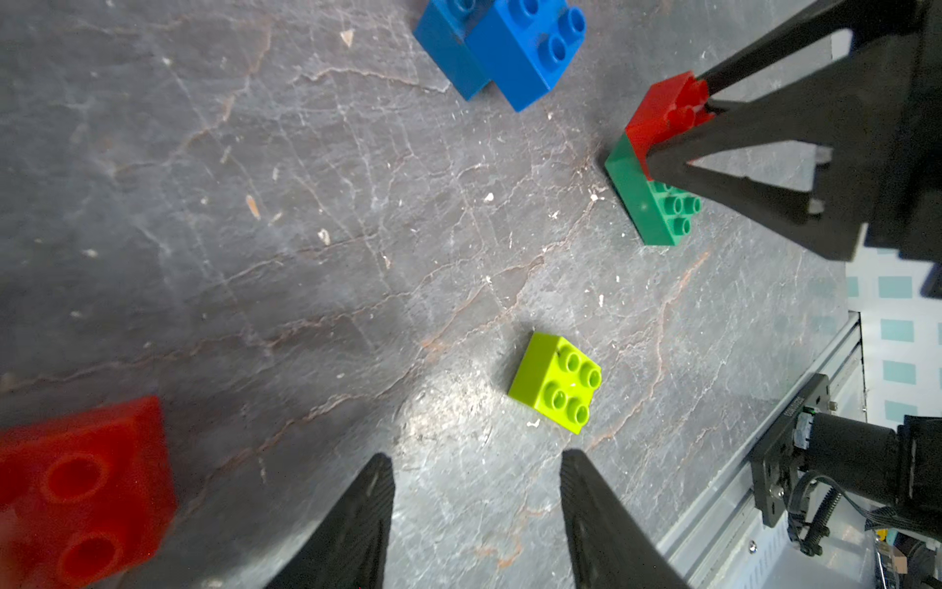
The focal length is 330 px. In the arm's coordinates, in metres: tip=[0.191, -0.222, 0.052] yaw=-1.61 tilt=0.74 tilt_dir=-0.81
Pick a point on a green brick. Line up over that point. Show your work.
Green brick: at (557, 379)
Spot straight below the gripper: (419, 426)
Gap right in the image: about 0.056 m
Gap up in the image: about 0.014 m
Image right, in the arm's axes = (cos(yaw), sin(yaw)) = (cos(-1.61), sin(-1.61)) = (-0.039, -0.999)
Image up, in the arm's axes = (-sin(yaw), cos(yaw)) = (0.999, -0.039)
Move = gap right * image right + gap up * image up = 0.056 * (-0.039, -0.999) + 0.014 * (0.999, -0.039) = (0.012, -0.056) m
Goal = tip + move = (0.191, -0.222) + (0.012, -0.056) = (0.203, -0.278) m
Length of the move = sqrt(0.012^2 + (-0.056)^2) = 0.057 m
Lined up to begin with (within 0.02 m)? 0.057 >= 0.02, so no
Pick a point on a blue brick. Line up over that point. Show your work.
Blue brick: at (525, 41)
Spot straight below the gripper: (419, 426)
Gap right in the image: about 0.021 m
Gap up in the image: about 0.128 m
Image right, in the arm's axes = (cos(yaw), sin(yaw)) = (cos(-1.61), sin(-1.61)) = (-0.039, -0.999)
Image up, in the arm's axes = (-sin(yaw), cos(yaw)) = (0.999, -0.039)
Move = gap right * image right + gap up * image up = 0.021 * (-0.039, -0.999) + 0.128 * (0.999, -0.039) = (0.127, -0.026) m
Goal = tip + move = (0.191, -0.222) + (0.127, -0.026) = (0.318, -0.248) m
Length of the move = sqrt(0.127^2 + (-0.026)^2) = 0.130 m
Lined up to begin with (within 0.02 m)? 0.130 >= 0.02, so no
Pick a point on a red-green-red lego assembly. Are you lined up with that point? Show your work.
Red-green-red lego assembly: at (672, 111)
Spot straight below the gripper: (419, 426)
Gap right in the image: about 0.106 m
Gap up in the image: about 0.127 m
Image right, in the arm's axes = (cos(yaw), sin(yaw)) = (cos(-1.61), sin(-1.61)) = (-0.039, -0.999)
Image up, in the arm's axes = (-sin(yaw), cos(yaw)) = (0.999, -0.039)
Move = gap right * image right + gap up * image up = 0.106 * (-0.039, -0.999) + 0.127 * (0.999, -0.039) = (0.123, -0.111) m
Goal = tip + move = (0.191, -0.222) + (0.123, -0.111) = (0.314, -0.333) m
Length of the move = sqrt(0.123^2 + (-0.111)^2) = 0.166 m
Lined up (within 0.02 m)? 0.166 >= 0.02, so no
